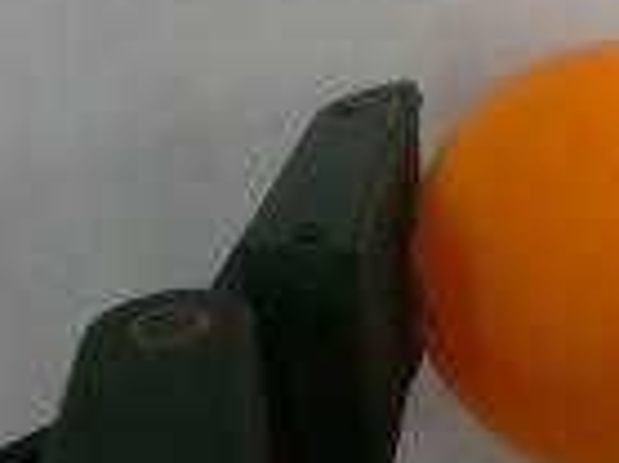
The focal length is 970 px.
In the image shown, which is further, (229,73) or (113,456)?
(229,73)

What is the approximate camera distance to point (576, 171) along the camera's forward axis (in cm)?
8.5

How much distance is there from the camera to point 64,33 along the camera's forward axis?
0.120 meters

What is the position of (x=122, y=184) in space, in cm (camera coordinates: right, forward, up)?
(-2.1, 12.0, 0.6)

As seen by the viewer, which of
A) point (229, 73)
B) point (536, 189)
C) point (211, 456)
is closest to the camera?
point (211, 456)

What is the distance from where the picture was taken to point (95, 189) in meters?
0.121

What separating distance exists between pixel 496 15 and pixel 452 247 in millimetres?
33

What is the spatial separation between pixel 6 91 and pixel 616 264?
0.075 meters

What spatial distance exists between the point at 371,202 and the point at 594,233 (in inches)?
0.77

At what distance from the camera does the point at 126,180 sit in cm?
12.0

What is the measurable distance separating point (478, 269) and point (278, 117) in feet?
0.122

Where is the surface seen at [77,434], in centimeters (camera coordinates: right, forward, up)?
(-1.4, 6.7, -1.3)

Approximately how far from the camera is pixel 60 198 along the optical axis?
0.122 meters

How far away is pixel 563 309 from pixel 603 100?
0.065ft

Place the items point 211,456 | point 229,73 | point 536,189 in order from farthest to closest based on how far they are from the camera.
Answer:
point 229,73 → point 536,189 → point 211,456

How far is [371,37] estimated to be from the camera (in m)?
0.112

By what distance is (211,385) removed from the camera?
0.070m

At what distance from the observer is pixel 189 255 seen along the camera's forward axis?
0.392 feet

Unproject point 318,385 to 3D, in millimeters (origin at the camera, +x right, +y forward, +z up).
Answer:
(1, 80, -12)

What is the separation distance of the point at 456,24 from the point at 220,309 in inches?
1.93

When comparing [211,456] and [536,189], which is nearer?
[211,456]

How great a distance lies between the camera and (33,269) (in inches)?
4.87

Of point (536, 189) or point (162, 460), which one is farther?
point (536, 189)
